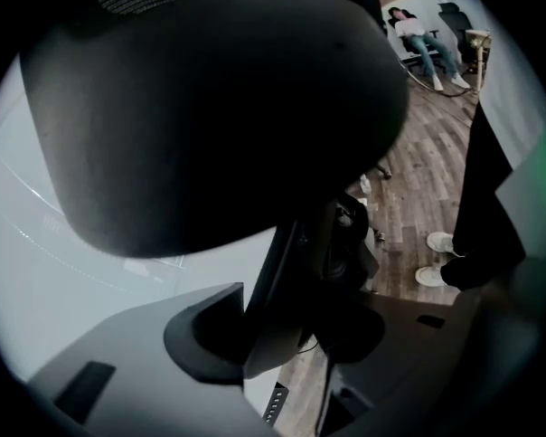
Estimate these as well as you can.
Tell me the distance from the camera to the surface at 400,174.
~34.0 inches
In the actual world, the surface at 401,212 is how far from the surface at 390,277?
~18.9 inches
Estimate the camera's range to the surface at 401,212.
~30.5 inches
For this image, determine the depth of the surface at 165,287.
~19.6 inches
